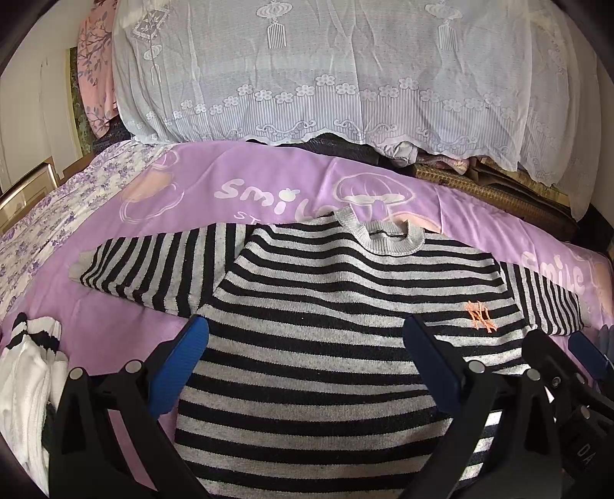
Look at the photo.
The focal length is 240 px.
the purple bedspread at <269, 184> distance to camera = 43.9 centimeters
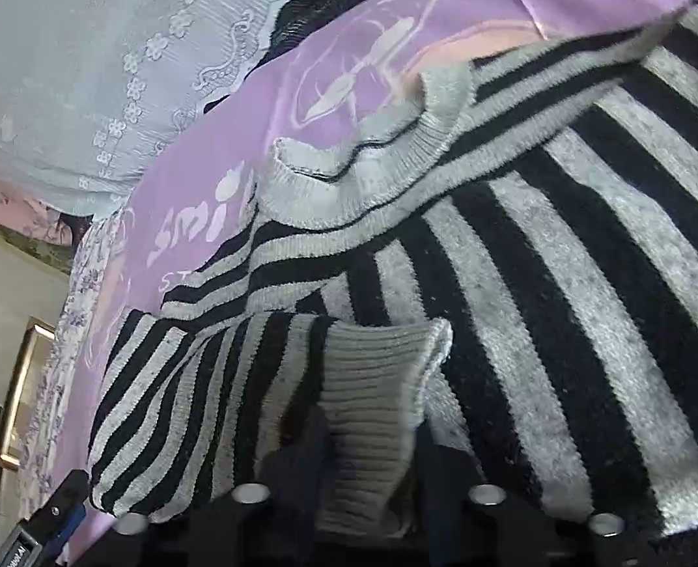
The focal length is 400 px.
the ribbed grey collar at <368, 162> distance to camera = 20.8 centimeters
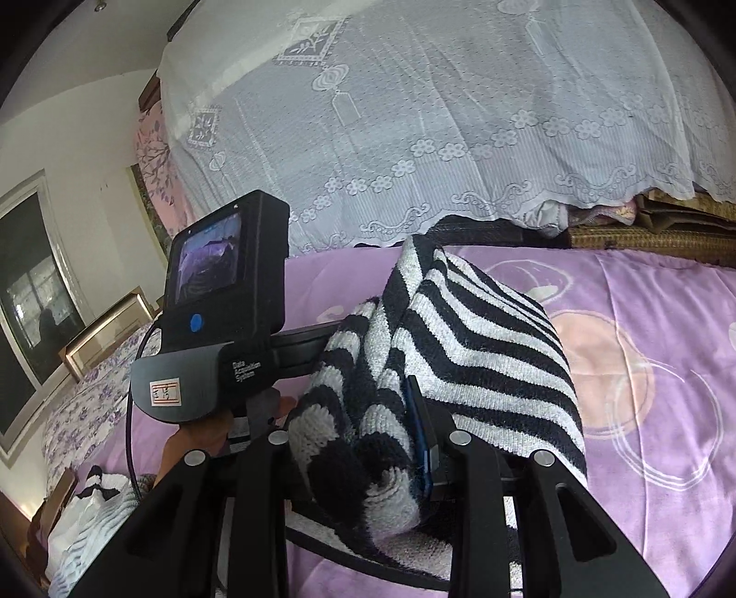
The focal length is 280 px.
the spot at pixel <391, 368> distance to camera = 10.5 centimeters
